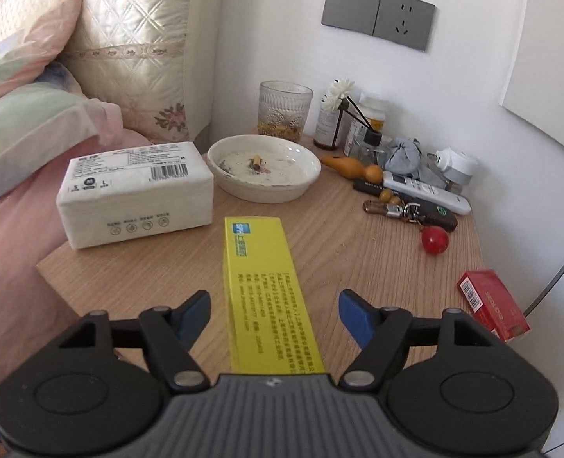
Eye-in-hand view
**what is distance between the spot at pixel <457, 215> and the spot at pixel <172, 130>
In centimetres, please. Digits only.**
49.2

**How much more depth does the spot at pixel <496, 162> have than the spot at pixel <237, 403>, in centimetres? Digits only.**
34.2

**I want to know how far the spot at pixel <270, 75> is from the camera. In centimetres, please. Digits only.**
47.6

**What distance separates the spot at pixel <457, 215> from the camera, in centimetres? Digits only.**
37.2

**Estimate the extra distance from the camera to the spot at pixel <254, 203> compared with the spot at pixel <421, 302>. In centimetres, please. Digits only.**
7.6

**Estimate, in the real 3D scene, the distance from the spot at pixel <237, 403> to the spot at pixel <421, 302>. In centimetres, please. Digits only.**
23.2

